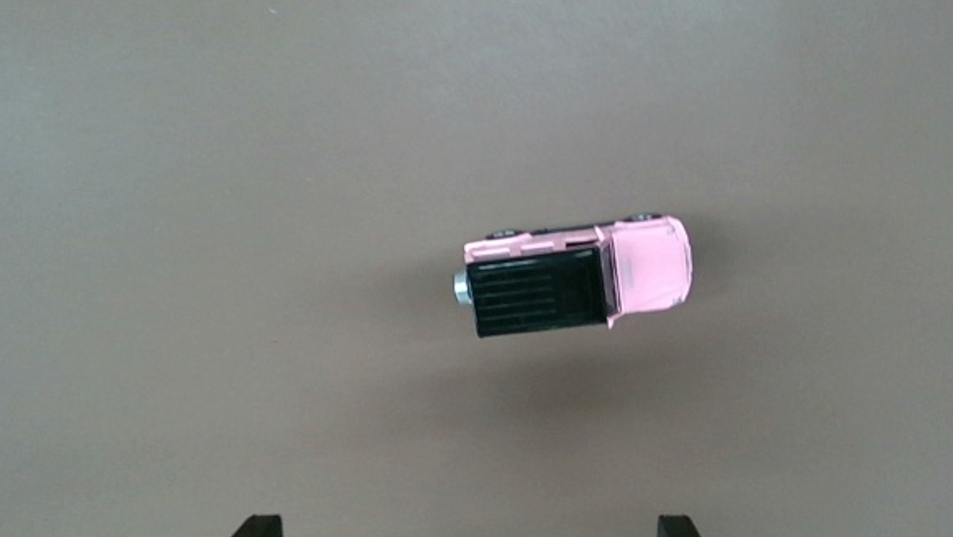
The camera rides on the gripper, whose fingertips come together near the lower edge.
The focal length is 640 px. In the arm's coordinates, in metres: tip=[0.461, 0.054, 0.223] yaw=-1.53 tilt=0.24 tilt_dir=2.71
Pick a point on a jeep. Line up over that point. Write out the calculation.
Jeep: at (576, 279)
Going straight down, the gripper lands at: (530, 301)
Offset right in the picture ≈ 0.024 m
Offset up in the picture ≈ 0.011 m
Picture right, in the arm's axes = (cos(yaw), sin(yaw)) = (cos(-1.53), sin(-1.53)) = (0.041, -0.999)
Picture up, in the arm's axes = (-sin(yaw), cos(yaw)) = (0.999, 0.041)
Move = offset right × picture right + offset up × picture up = 0.024 × (0.041, -0.999) + 0.011 × (0.999, 0.041) = (0.012, -0.024) m
New position = tip + move = (0.461, 0.054) + (0.012, -0.024) = (0.473, 0.030) m
Distance to move = √(0.012² + (-0.024)²) = 0.027 m
Lined up to begin with (within 0.02 m)? 0.027 ≥ 0.02, so no
